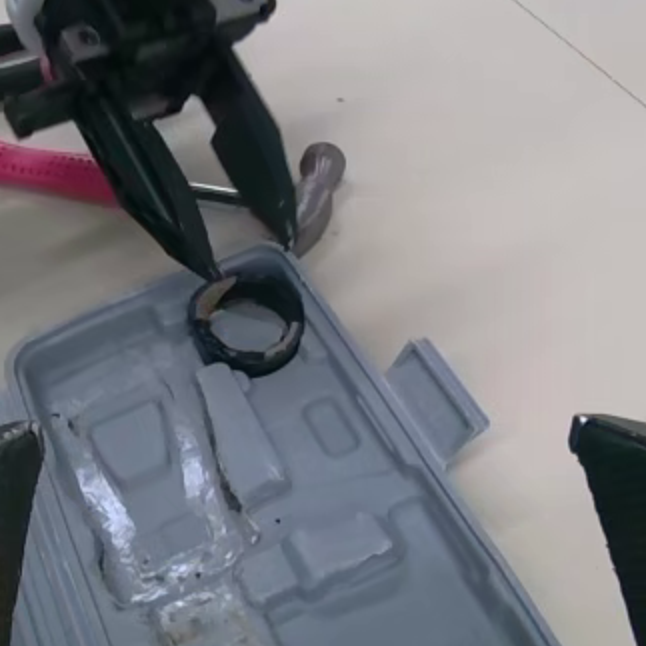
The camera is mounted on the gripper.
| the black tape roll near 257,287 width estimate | 0.044 meters |
